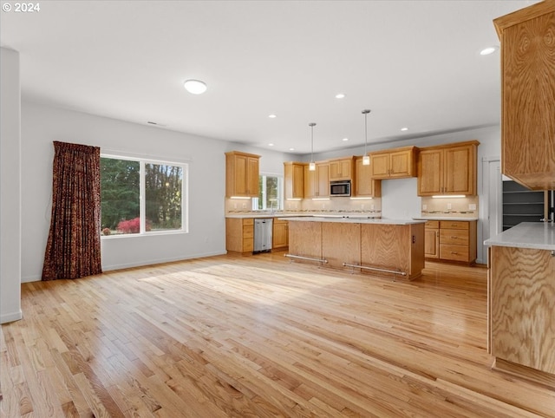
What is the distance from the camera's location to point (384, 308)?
3.26 metres

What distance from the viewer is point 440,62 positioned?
3213 millimetres

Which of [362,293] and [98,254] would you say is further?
[98,254]

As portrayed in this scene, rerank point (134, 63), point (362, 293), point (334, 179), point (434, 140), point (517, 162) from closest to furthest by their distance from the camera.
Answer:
point (517, 162) → point (134, 63) → point (362, 293) → point (434, 140) → point (334, 179)

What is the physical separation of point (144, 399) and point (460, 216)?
648 centimetres

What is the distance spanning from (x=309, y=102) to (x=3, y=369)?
4.34 meters

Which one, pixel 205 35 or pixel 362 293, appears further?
pixel 362 293

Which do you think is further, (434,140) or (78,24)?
(434,140)

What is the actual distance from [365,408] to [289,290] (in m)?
2.33

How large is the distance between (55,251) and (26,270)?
433 mm

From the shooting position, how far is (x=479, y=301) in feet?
11.4

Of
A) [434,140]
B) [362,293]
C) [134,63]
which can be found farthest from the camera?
[434,140]

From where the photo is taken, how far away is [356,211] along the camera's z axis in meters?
7.87

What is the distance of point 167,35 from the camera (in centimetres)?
270

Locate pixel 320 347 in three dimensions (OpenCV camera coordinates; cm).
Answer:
(34, 111, 237)

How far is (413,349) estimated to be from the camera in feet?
7.68

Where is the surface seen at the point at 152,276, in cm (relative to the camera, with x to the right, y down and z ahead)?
(-204, 109, 481)

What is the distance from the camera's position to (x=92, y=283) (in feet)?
14.4

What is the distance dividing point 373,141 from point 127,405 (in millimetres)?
6863

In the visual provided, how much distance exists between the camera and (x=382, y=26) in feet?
8.43

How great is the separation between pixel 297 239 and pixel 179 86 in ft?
11.3

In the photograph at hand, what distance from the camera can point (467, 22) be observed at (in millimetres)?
2514

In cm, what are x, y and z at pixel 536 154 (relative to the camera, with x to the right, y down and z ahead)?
(160, -34, 183)
